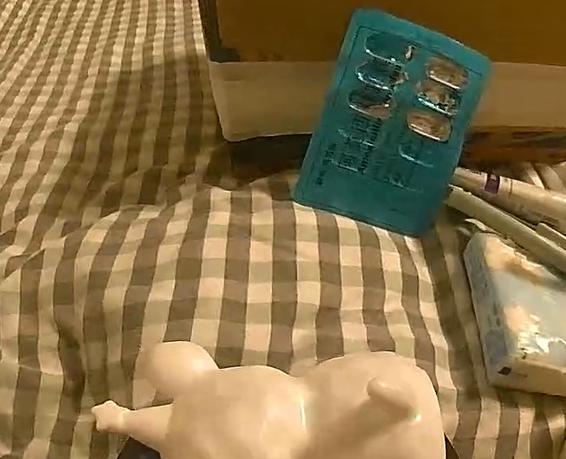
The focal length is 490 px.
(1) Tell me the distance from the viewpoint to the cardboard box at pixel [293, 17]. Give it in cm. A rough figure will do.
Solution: ~21 cm
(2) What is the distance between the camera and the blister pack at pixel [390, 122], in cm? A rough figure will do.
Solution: ~21 cm
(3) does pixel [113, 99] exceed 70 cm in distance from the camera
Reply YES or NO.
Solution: NO
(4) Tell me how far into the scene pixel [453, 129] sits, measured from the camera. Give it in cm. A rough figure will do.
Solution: ~22 cm
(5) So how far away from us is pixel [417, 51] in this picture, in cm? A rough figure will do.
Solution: ~21 cm
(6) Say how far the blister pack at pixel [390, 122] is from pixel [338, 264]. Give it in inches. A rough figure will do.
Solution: ~3 in
